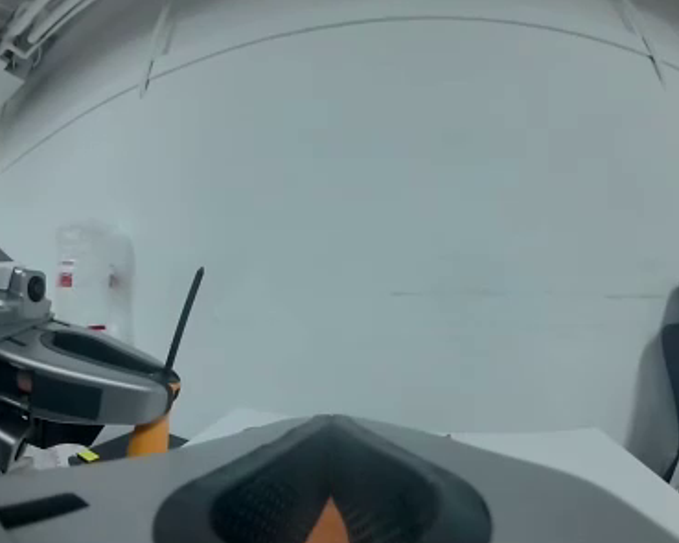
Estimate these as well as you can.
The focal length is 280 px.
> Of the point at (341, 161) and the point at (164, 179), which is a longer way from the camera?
the point at (164, 179)
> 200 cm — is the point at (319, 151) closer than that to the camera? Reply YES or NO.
YES
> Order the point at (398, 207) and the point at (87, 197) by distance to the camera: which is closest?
the point at (398, 207)
